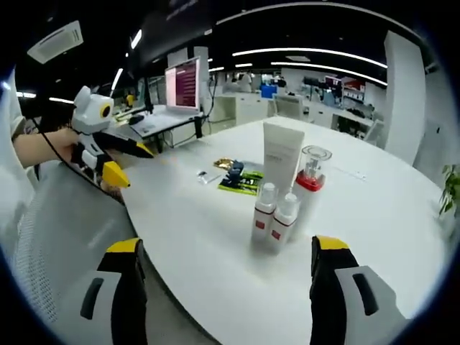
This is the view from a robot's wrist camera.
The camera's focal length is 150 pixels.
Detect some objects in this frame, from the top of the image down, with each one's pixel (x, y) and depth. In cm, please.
- computer monitor: [182, 80], 57.9 cm
- blue box: [267, 91], 246.8 cm
- white office chair: [288, 106], 181.8 cm
- black computer mouse: [135, 119], 62.7 cm
- white squeeze tube: [282, 145], 19.7 cm
- gold snack wrapper: [225, 163], 49.6 cm
- white plastic wrapper: [205, 177], 43.4 cm
- small white bottle: [265, 204], 20.2 cm
- small white bottle: [285, 215], 18.1 cm

